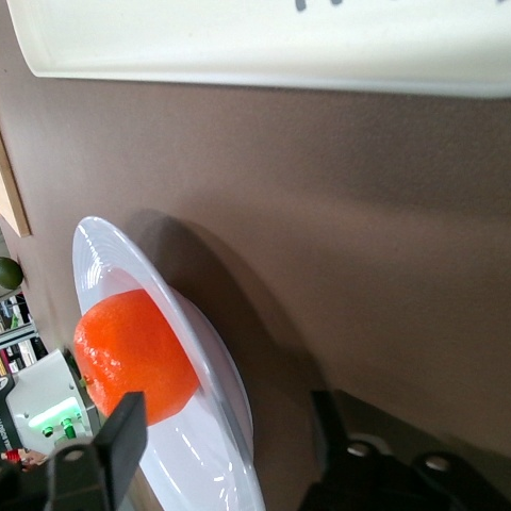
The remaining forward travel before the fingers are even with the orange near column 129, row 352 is 3 centimeters.
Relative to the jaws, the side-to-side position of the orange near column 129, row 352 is 5 centimeters to the left.
